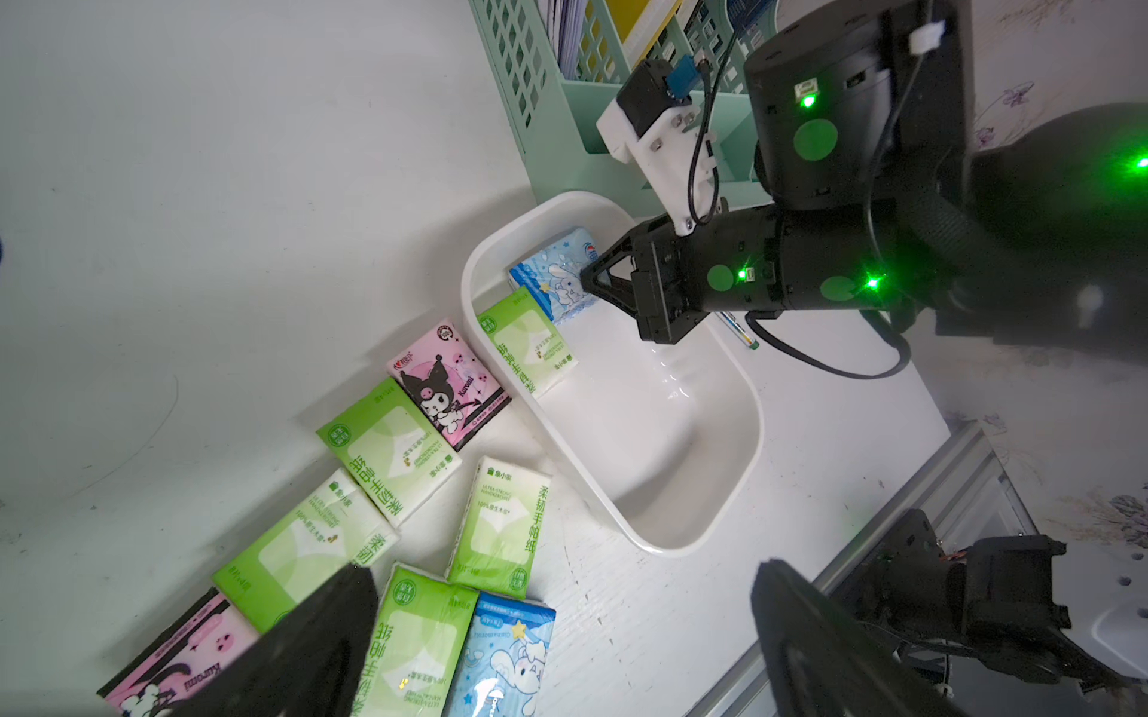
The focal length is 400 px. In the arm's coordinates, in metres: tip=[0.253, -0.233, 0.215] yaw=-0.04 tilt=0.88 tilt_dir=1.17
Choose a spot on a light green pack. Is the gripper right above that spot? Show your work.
Light green pack: at (400, 459)
Where the gripper would land: (447, 532)
Offset right in the image ≈ -0.037 m
Offset up in the image ≈ 0.042 m
Image right, in the arm's axes = (cos(yaw), sin(yaw)) = (cos(-0.04), sin(-0.04)) = (0.999, -0.040)
Image up, in the arm's axes = (-sin(yaw), cos(yaw)) = (0.040, 0.999)
Move = offset right × image right + offset up × image up = -0.037 × (0.999, -0.040) + 0.042 × (0.040, 0.999) = (-0.035, 0.043) m
New position = tip + move = (0.253, -0.233) + (-0.035, 0.043) = (0.218, -0.190) m
Distance to move = √((-0.035)² + 0.043²) = 0.055 m
Lined up (within 0.02 m)? 0.055 ≥ 0.02, so no
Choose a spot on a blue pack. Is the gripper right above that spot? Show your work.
Blue pack: at (496, 685)
Where the gripper would land: (447, 532)
Offset right in the image ≈ 0.031 m
Offset up in the image ≈ -0.078 m
Image right, in the arm's axes = (cos(yaw), sin(yaw)) = (cos(-0.04), sin(-0.04)) = (0.999, -0.040)
Image up, in the arm's axes = (-sin(yaw), cos(yaw)) = (0.040, 0.999)
Move = offset right × image right + offset up × image up = 0.031 × (0.999, -0.040) + (-0.078) × (0.040, 0.999) = (0.028, -0.079) m
New position = tip + move = (0.253, -0.233) + (0.028, -0.079) = (0.281, -0.312) m
Distance to move = √(0.028² + (-0.079)²) = 0.084 m
Lined up (within 0.02 m)? 0.084 ≥ 0.02, so no
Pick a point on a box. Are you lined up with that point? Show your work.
Box: at (492, 561)
Where the gripper would land: (447, 532)
Offset right in the image ≈ 0.025 m
Offset up in the image ≈ -0.015 m
Image right, in the arm's axes = (cos(yaw), sin(yaw)) = (cos(-0.04), sin(-0.04)) = (0.999, -0.040)
Image up, in the arm's axes = (-sin(yaw), cos(yaw)) = (0.040, 0.999)
Move = offset right × image right + offset up × image up = 0.025 × (0.999, -0.040) + (-0.015) × (0.040, 0.999) = (0.024, -0.016) m
New position = tip + move = (0.253, -0.233) + (0.024, -0.016) = (0.277, -0.249) m
Distance to move = √(0.024² + (-0.016)²) = 0.029 m
Lined up (within 0.02 m)? 0.029 ≥ 0.02, so no
